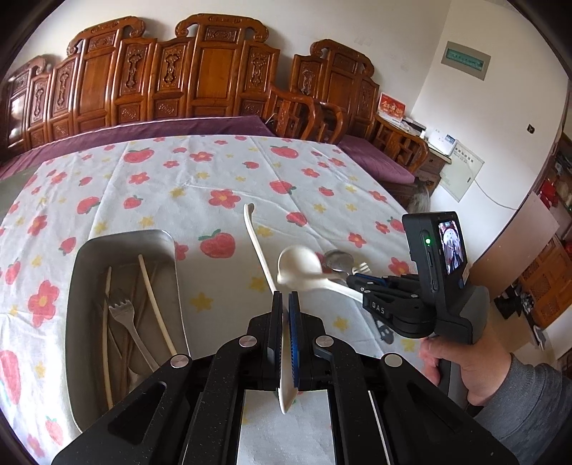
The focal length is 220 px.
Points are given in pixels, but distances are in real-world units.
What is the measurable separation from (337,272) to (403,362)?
0.239m

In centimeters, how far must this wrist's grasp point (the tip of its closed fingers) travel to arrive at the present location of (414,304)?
12.1

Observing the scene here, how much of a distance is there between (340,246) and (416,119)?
1952 mm

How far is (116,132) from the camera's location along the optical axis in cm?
70.7

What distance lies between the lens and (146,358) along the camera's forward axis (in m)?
0.161

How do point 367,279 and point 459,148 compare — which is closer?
point 367,279

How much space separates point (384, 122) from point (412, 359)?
153.5 centimetres

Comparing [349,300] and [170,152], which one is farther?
[170,152]

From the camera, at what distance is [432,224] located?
0.140 meters

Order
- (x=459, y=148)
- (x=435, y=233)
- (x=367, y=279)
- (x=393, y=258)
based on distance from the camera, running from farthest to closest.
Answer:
(x=459, y=148) → (x=393, y=258) → (x=367, y=279) → (x=435, y=233)

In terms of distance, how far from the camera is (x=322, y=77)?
1.082 metres

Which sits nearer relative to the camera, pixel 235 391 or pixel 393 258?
pixel 235 391

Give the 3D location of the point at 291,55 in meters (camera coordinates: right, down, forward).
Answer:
(0.038, -1.129, 0.965)

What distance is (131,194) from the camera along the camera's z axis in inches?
12.23

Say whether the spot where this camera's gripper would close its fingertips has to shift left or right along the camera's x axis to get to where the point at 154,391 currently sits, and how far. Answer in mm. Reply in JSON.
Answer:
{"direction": "left", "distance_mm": 42}

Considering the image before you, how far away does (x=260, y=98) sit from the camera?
41.08 inches

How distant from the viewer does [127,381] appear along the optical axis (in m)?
0.138

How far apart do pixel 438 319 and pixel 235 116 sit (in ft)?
4.188

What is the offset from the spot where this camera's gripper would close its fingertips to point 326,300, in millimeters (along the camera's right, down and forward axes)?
(52, 38, 138)

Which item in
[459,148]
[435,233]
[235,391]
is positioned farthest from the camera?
[459,148]

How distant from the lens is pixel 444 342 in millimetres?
132

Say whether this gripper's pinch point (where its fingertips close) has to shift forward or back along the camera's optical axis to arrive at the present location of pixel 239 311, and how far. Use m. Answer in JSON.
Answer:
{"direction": "forward", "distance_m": 0.101}

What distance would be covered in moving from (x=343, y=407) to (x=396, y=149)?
4.977 ft

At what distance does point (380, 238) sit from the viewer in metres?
0.394

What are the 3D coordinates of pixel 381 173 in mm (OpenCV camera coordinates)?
(466, -341, 963)

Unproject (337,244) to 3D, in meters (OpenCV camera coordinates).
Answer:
(0.084, 0.002, 0.350)

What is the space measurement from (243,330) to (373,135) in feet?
5.339
